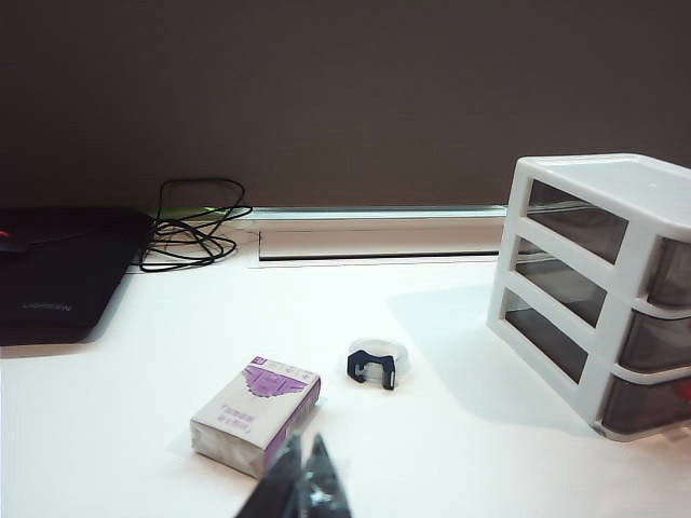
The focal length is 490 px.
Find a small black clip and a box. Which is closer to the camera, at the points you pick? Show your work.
Small black clip: at (361, 356), depth ≈ 38.3 cm
Box: at (241, 428), depth ≈ 29.4 cm
Depths: 29.4 < 38.3
Closer to the camera: box
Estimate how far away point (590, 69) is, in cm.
65.4
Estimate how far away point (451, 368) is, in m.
0.403
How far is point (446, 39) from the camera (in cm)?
60.8
